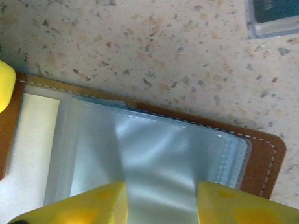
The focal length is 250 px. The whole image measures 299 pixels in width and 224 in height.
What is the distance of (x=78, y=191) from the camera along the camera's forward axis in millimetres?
97

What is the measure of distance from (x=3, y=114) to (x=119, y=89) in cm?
4.4

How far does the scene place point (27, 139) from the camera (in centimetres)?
9.9

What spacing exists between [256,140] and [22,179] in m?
0.095

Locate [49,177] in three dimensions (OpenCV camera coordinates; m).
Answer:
(-0.039, 0.025, 0.101)

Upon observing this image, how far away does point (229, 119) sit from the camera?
104mm

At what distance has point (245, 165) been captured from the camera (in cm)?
10.4

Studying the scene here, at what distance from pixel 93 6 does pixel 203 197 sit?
0.078m

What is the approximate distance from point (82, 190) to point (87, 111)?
0.030 metres

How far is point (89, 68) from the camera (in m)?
0.098

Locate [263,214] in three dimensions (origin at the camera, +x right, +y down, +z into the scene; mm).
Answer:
(31, 28, 70)

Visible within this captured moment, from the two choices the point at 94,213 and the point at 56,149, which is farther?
the point at 56,149

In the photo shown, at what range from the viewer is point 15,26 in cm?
9.4

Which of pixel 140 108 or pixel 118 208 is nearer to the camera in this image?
pixel 118 208

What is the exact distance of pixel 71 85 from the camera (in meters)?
0.097

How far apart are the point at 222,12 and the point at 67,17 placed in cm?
5.9

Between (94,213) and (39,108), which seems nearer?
(94,213)

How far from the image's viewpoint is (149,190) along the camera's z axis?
9.9cm

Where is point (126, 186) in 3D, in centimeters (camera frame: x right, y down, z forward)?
(-0.9, 2.8, 9.8)

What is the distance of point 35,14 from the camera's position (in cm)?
9.3

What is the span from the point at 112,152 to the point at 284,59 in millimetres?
77
